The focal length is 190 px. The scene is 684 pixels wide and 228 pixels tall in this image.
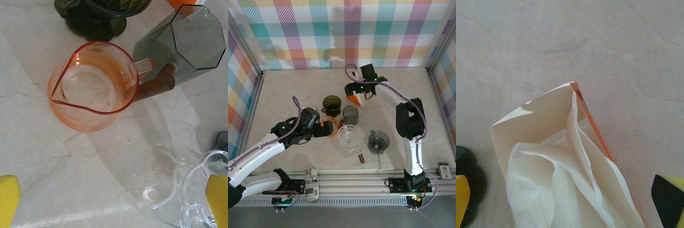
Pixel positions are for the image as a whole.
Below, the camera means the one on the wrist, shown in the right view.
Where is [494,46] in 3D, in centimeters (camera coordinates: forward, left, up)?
(24.7, 10.3, 9.2)

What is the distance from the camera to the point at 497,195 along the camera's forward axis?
19.7 centimetres

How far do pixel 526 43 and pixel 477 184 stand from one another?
0.178m

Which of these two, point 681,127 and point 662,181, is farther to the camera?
point 681,127

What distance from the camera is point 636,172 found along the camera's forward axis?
184 mm

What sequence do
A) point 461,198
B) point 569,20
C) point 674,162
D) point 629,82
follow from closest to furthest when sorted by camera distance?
point 461,198 → point 674,162 → point 629,82 → point 569,20

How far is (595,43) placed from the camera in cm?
22.5

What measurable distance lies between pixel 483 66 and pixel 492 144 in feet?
0.350

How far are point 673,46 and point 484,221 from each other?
278 millimetres

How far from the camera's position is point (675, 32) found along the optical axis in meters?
0.213

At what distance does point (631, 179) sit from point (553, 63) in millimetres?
154

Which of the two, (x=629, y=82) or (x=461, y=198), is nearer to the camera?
(x=461, y=198)

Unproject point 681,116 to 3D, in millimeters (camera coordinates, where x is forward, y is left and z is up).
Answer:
(191, -110, -2)

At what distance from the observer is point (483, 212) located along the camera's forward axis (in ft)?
0.638

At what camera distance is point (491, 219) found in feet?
0.628

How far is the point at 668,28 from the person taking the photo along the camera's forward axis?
21.6 centimetres

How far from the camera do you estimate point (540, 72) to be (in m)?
0.226
